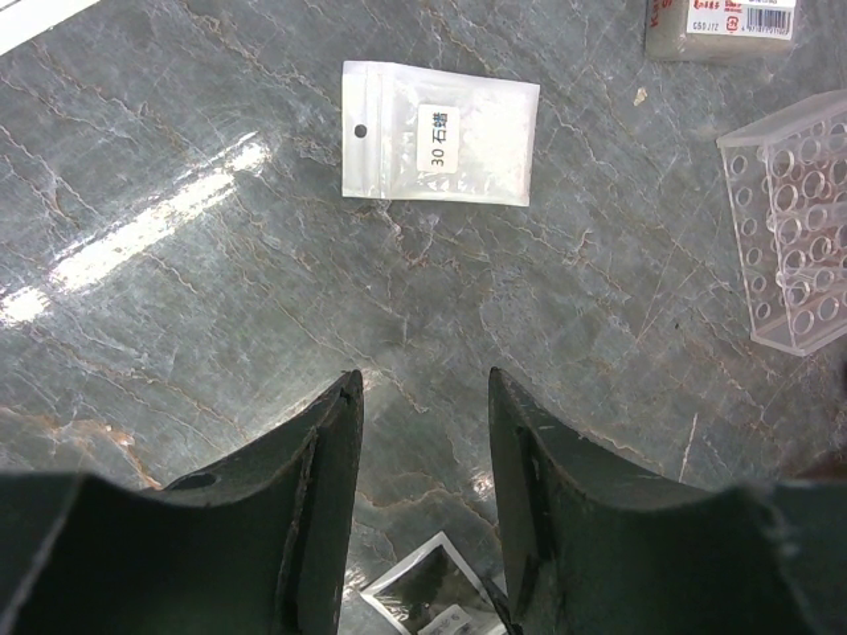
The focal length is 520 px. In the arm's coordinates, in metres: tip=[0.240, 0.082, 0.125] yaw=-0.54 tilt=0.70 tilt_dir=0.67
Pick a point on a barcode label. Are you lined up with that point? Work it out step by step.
Barcode label: at (762, 20)
Where the gripper would land, going straight down: (359, 310)
Gap right in the image: about 0.195 m
Gap up in the image: about 0.139 m
Image right, in the arm's axes = (cos(yaw), sin(yaw)) = (cos(-0.54), sin(-0.54)) = (0.858, -0.514)
Image up, in the arm's axes = (-sin(yaw), cos(yaw)) = (0.514, 0.858)
Move = gap right * image right + gap up * image up = 0.195 * (0.858, -0.514) + 0.139 * (0.514, 0.858) = (0.239, 0.019) m
Goal = tip + move = (0.240, 0.082) + (0.239, 0.019) = (0.479, 0.101) m
Distance to move = sqrt(0.239^2 + 0.019^2) = 0.240 m
Lined up (within 0.02 m)? 0.240 >= 0.02, so no
